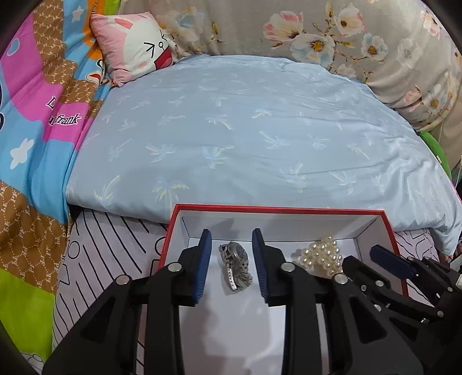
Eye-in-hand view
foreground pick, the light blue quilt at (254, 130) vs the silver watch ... silver watch
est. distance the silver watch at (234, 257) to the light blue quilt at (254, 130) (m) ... 0.197
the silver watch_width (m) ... 0.023
